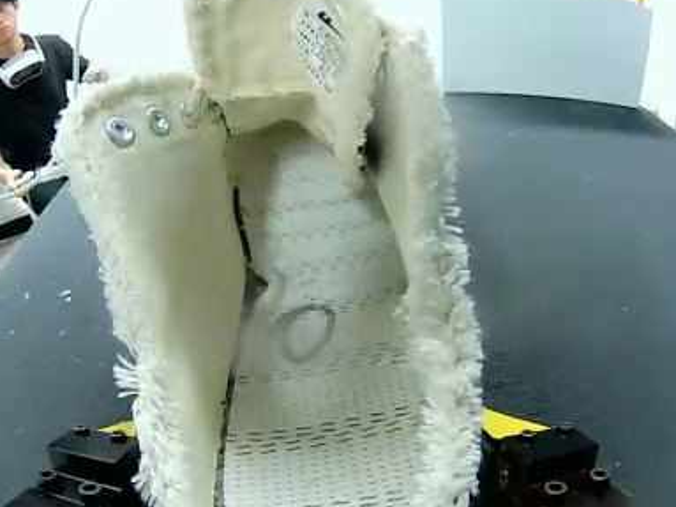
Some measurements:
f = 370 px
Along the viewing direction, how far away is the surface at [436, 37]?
312 mm

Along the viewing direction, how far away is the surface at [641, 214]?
175 mm

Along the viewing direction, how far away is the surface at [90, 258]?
186 mm

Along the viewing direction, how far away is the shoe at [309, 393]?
106 mm

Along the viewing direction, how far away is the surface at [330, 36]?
101 mm

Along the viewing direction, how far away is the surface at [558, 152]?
233 mm

